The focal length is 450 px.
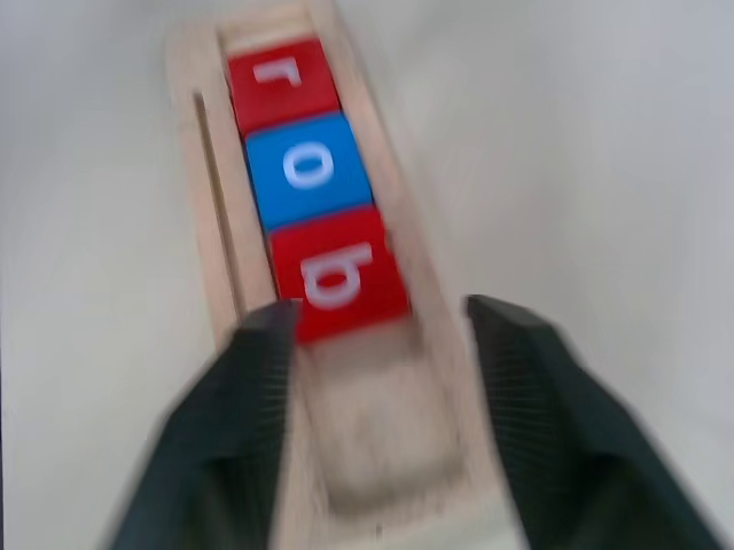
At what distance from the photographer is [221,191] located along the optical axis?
0.140 m

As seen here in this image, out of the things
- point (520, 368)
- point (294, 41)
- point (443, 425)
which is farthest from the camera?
point (294, 41)

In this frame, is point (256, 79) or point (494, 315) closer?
point (494, 315)

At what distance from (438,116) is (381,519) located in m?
0.116

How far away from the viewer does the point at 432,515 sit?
104 mm

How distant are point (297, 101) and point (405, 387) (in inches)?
3.69

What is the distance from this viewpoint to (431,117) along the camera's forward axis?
14.2 cm

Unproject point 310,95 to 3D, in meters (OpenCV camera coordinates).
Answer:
(-0.016, -0.057, 0.144)

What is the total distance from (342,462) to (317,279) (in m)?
0.047

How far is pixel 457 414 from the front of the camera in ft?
0.364

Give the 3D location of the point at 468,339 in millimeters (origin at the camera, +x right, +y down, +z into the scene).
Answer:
(28, 17, 116)

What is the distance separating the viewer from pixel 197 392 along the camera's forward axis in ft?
0.223

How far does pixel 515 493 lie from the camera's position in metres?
0.072

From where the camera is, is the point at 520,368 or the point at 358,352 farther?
the point at 358,352

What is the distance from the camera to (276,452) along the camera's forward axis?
0.236ft

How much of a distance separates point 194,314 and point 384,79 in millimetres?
96

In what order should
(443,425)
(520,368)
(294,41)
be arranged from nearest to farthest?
(520,368), (443,425), (294,41)

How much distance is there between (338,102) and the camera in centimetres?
14.5

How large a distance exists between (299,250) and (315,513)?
2.60 inches

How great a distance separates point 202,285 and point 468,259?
0.077 meters

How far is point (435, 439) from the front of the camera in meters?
0.110

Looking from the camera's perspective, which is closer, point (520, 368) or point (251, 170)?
point (520, 368)

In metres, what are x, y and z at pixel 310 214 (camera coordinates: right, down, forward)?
(-0.014, -0.017, 0.127)
